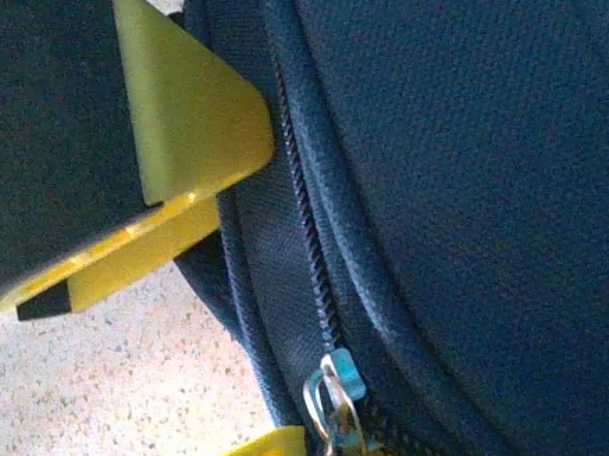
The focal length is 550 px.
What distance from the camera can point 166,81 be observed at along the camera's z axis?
0.286 ft

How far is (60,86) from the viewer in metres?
0.081

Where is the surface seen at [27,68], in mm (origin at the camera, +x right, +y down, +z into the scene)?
(-40, -23, 80)

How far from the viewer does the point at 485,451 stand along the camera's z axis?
66 millimetres

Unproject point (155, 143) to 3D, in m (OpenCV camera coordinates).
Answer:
(-0.023, -0.013, 0.084)

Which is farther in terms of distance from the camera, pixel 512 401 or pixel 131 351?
pixel 131 351

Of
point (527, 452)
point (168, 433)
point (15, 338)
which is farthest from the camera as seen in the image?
point (15, 338)

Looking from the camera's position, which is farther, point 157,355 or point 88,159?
point 157,355

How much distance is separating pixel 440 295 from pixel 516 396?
0.053ft

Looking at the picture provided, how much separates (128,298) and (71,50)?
0.218 metres

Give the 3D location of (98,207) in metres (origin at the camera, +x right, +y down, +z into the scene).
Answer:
(-0.030, -0.003, 0.080)

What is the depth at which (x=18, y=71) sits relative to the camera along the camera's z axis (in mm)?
79

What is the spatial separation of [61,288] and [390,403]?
136 mm

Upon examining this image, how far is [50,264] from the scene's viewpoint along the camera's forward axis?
0.077 metres

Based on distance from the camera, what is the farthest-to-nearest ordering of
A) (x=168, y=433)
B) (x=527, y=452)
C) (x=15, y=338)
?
(x=15, y=338), (x=168, y=433), (x=527, y=452)

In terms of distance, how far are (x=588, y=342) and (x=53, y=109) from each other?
0.081 meters

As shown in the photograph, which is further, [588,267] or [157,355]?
[157,355]

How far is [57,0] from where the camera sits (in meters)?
0.083

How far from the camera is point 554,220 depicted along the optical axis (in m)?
0.071

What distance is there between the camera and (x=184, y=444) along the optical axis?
256mm

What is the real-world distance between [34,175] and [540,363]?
0.242 feet

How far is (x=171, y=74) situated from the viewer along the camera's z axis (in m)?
0.089

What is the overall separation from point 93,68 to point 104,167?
0.050ft
